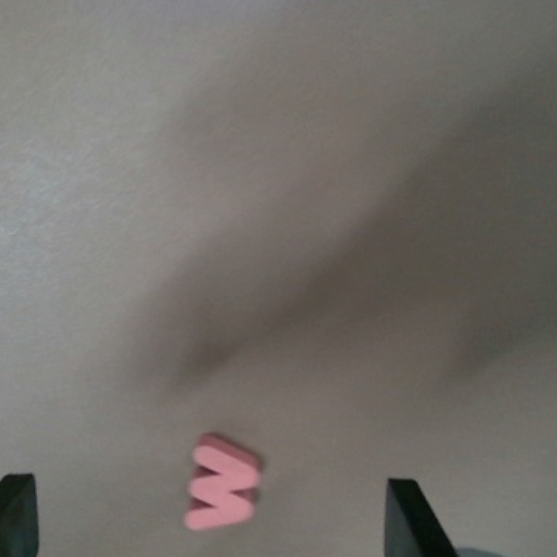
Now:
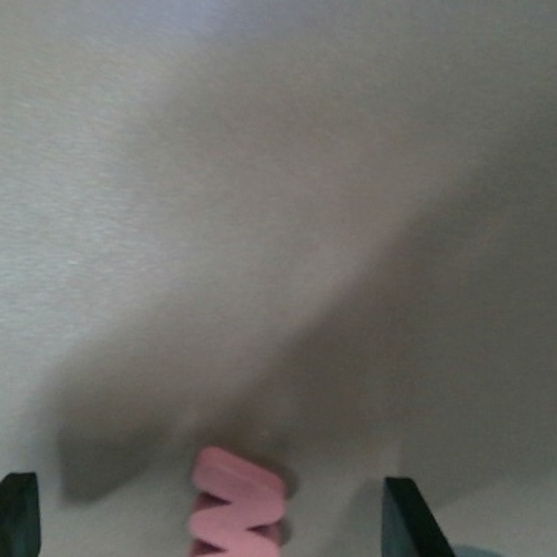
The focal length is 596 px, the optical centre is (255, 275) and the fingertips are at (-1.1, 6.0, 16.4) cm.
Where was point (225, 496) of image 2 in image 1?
[217, 469]
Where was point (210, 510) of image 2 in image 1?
[205, 478]
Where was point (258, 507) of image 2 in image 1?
[240, 477]
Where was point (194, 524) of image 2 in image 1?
[191, 487]
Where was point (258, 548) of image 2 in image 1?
[240, 505]
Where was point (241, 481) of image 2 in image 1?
[229, 459]
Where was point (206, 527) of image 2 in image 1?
[201, 490]
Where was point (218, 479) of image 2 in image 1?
[211, 457]
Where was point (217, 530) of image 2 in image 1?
[209, 492]
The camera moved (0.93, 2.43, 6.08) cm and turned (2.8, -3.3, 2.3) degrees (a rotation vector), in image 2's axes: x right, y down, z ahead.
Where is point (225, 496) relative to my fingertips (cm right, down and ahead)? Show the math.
Match in image 1: (217, 469)
Lens distortion: small
With the camera's turn undone = (217, 469) rotated by (-2.8, 3.3, -2.3) degrees = (260, 502)
Disparity in x = 260 − 225 = 35 px
Pixels from centre = 260 − 255 = 5 px
Depth = (focal length × move right − pixels from centre × move ahead) ÷ disparity = (596 × 0.93 − 5 × 6.08) ÷ 35 = (554.28 − 30.4) ÷ 35 = 523.88 ÷ 35 = 15.0 cm
Right of the camera = (x − centre x) × depth ÷ focal length = (225 − 255) × 15.0 ÷ 596 = -0.8 cm
Down from the camera = (y − centre y) × depth ÷ focal length = (496 − 275) × 15.0 ÷ 596 = 5.6 cm
From the fingertips = (right, down, depth) − fingertips = (-0.8, 5.6, 15.0) − (-1.1, 6.0, 16.4) = (0.3, -0.4, -1.4) cm
Between the fingers? yes
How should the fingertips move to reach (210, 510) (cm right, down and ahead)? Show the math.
Match in image 1: (205, 478)
Lens distortion: small
With the camera's turn undone = (205, 478) rotated by (-2.8, 3.3, -2.3) degrees = (248, 512)
Disparity in x = 248 − 210 = 38 px
Pixels from centre = 248 − 255 = -7 px
Depth = (focal length × move right − pixels from centre × move ahead) ÷ disparity = (596 × 0.93 − (-7) × 6.08) ÷ 38 = (554.28 − (-42.56)) ÷ 38 = 596.84 ÷ 38 = 15.7 cm
Right of the camera = (x − centre x) × depth ÷ focal length = (210 − 255) × 15.7 ÷ 596 = -1.2 cm
Down from the camera = (y − centre y) × depth ÷ focal length = (510 − 275) × 15.7 ÷ 596 = 6.2 cm
From the fingertips = (right, down, depth) − fingertips = (-1.2, 6.2, 15.7) − (-1.1, 6.0, 16.4) = (-0.1, 0.2, -0.7) cm
Between the fingers? yes
